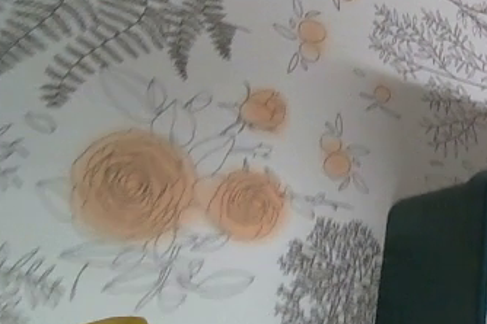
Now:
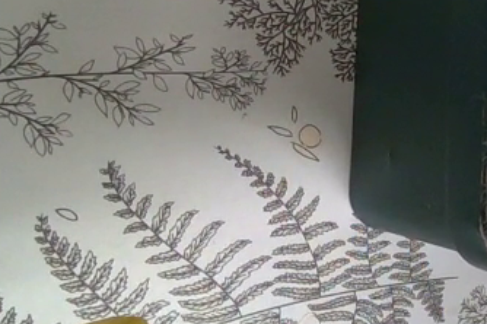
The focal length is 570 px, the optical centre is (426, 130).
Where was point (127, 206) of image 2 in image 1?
out of view
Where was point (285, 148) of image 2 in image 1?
out of view
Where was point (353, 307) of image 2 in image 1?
out of view
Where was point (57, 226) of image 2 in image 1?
out of view
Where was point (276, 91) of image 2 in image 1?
out of view
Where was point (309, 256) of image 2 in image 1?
out of view
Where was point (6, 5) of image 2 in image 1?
out of view
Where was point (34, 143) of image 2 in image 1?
out of view
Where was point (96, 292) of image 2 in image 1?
out of view
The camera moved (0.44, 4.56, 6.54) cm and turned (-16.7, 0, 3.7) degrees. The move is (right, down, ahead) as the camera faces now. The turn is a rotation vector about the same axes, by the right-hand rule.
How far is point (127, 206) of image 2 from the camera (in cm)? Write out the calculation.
In image 1: out of view, so can't triangulate
Estimated depth ~ 15.1 cm
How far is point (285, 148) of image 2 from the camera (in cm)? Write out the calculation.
In image 1: out of view, so can't triangulate
Estimated depth ~ 17.4 cm
